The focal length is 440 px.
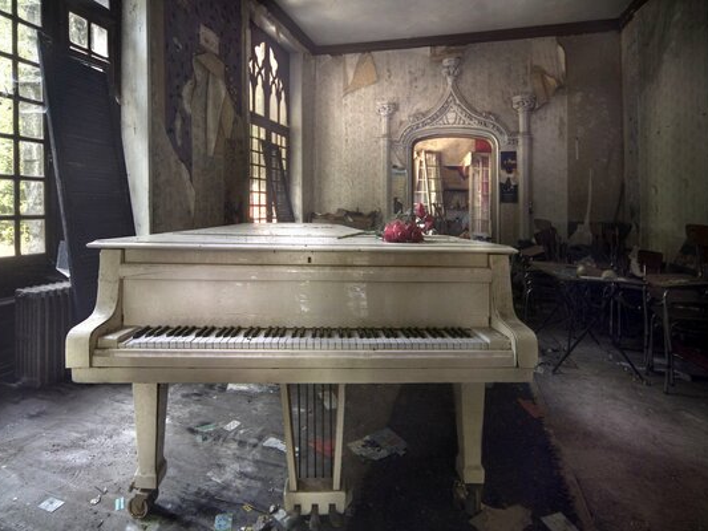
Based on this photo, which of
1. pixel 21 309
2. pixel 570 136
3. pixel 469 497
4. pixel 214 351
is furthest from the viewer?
pixel 570 136

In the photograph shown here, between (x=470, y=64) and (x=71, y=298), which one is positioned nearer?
(x=71, y=298)

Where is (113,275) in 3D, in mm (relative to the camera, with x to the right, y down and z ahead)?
(-1037, 43, 1879)

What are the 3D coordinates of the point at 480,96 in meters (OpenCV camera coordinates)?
(2.25, -3.03, 8.04)

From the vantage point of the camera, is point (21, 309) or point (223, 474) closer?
point (223, 474)

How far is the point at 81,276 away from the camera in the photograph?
356cm

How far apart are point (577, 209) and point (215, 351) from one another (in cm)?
766

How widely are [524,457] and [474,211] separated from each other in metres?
11.2

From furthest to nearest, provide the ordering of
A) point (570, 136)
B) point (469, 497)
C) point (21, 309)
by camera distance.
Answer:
point (570, 136) > point (21, 309) > point (469, 497)

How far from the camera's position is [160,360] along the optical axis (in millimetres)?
1696

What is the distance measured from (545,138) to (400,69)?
9.41 ft

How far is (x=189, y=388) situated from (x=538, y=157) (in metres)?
6.95

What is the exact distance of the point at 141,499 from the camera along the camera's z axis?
2000mm

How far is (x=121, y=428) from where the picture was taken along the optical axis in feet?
9.43

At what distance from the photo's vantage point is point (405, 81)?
27.1 ft

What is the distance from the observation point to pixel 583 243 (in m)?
7.81

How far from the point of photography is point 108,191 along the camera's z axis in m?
3.94

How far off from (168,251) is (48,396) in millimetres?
2269

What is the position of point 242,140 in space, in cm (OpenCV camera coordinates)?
(-149, -167, 587)

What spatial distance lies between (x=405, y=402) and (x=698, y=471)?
1.74 meters

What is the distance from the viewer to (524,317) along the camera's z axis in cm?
578

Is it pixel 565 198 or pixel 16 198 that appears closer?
pixel 16 198

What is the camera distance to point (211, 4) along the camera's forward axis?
201 inches
